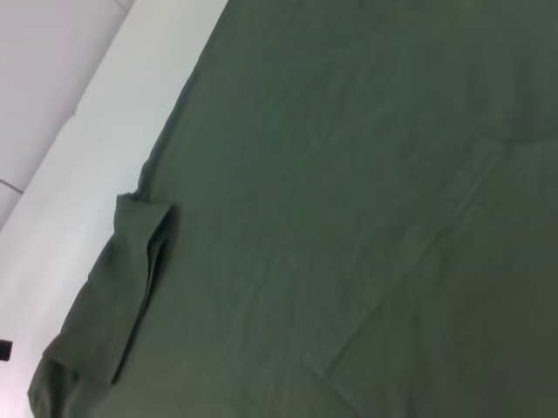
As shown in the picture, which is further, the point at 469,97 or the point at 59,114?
the point at 59,114

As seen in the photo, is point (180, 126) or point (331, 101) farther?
point (180, 126)

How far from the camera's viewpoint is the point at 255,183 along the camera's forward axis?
469 millimetres

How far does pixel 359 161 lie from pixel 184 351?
202 mm

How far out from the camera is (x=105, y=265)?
0.544m

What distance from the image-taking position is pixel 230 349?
38.8cm

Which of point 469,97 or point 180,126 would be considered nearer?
point 469,97

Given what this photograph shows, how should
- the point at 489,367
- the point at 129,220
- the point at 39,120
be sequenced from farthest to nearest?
the point at 39,120 > the point at 129,220 > the point at 489,367

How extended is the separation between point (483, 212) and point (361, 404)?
5.20 inches

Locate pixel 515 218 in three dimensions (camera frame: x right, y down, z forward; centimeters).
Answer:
(13.0, 0.4, 29.8)

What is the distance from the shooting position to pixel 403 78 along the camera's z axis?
41.6 centimetres

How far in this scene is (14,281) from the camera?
2.336ft

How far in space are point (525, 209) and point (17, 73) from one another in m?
0.828

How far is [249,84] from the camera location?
565 mm

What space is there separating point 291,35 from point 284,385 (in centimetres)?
36.9

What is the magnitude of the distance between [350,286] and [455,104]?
0.479 ft

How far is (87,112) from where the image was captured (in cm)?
85.2

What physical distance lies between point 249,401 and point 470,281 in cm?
16.4

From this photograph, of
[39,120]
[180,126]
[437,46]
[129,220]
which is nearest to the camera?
[437,46]

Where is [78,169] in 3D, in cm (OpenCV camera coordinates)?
(-29.2, -5.9, 76.0)

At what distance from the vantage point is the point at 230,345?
0.390 m

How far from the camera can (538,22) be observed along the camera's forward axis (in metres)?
0.360

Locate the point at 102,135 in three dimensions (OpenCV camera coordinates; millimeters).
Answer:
(-261, -109, 767)
